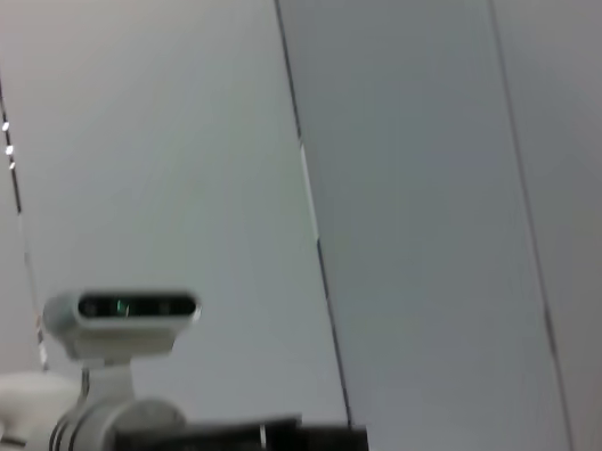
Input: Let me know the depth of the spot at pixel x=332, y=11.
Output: roughly 0.943 m
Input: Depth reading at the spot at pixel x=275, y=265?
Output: roughly 1.007 m
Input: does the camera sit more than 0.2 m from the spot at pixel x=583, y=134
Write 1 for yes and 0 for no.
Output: 1
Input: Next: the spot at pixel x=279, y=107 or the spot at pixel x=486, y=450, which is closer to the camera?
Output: the spot at pixel x=486, y=450
